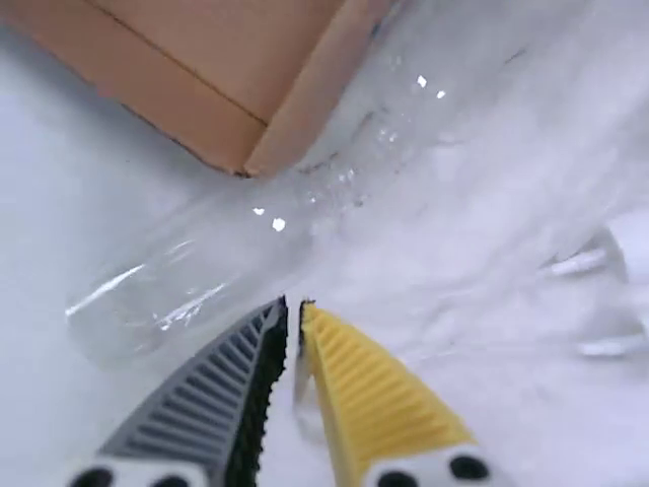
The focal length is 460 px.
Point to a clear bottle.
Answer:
(204, 275)

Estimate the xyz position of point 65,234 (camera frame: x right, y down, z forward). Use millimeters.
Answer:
(-109, -6, 192)

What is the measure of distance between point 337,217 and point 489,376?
81mm

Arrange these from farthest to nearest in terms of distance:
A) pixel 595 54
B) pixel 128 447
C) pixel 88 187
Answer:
1. pixel 88 187
2. pixel 595 54
3. pixel 128 447

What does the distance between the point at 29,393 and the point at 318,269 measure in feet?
0.54

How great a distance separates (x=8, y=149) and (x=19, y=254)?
45 millimetres

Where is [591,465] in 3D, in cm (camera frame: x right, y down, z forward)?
(9.9, 8.0, 17.0)

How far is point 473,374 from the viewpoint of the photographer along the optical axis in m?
0.17

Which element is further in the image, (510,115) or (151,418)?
(510,115)

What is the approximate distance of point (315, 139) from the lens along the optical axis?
0.15 m

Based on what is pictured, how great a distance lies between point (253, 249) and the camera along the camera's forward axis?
0.17 meters

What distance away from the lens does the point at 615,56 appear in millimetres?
132

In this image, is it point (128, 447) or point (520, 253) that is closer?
point (128, 447)

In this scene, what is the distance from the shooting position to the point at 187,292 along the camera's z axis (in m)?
0.19

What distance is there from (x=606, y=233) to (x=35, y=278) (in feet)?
0.74

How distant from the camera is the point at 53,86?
0.574ft

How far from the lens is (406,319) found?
0.17m

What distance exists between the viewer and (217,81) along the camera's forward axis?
16.1 cm
